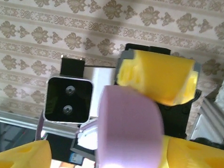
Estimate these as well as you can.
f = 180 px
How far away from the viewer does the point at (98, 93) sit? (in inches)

Roughly 7.1 in.

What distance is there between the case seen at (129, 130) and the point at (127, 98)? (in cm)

Approximately 1.6 cm.

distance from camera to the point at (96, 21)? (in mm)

Roughly 685 mm.

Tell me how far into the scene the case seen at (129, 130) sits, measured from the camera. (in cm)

About 7.3 cm.

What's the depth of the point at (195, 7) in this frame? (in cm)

Depth: 63.5 cm.

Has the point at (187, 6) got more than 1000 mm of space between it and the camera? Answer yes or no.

no

